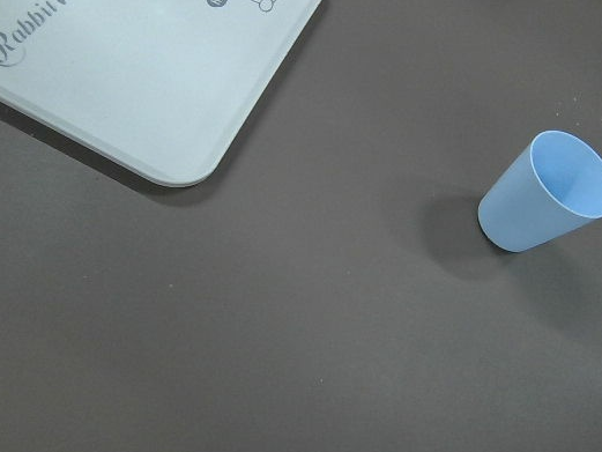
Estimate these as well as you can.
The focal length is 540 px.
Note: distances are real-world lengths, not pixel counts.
Length of the straight line joining the spot at (294, 98) and the spot at (337, 17)?
Answer: roughly 0.123 metres
What is the distance between the camera and the spot at (354, 90)?
Answer: roughly 0.485 metres
What's the camera depth reading for the spot at (294, 98)?
Answer: roughly 0.457 metres
